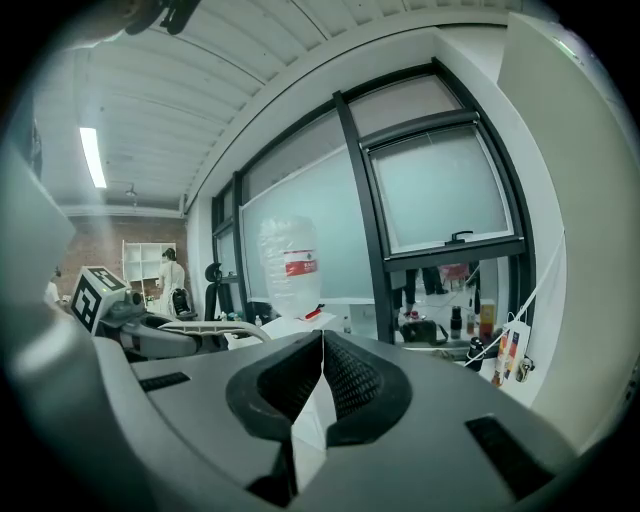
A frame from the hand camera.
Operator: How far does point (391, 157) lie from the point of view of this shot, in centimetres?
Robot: About 86.9 cm.
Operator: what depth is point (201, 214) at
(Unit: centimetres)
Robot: Roughly 220.3 cm.
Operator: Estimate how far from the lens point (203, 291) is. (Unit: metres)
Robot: Depth: 2.069 m.
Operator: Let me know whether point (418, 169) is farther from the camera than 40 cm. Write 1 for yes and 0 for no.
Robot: 1
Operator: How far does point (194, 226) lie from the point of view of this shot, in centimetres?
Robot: 226.8 cm.
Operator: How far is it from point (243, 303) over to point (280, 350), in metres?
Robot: I get 2.033 m.
